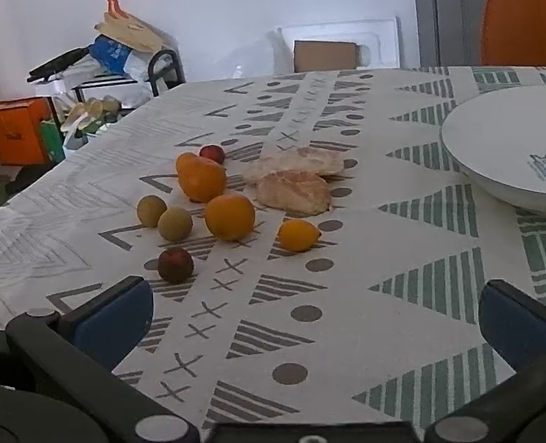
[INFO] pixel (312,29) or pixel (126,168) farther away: pixel (312,29)
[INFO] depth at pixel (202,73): 82.5 in
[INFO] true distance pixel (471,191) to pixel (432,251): 3.2 in
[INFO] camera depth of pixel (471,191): 15.1 in
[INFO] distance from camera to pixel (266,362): 11.1 in
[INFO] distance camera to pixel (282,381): 10.6 in
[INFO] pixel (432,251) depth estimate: 13.2 in
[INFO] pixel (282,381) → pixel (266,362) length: 0.7 in
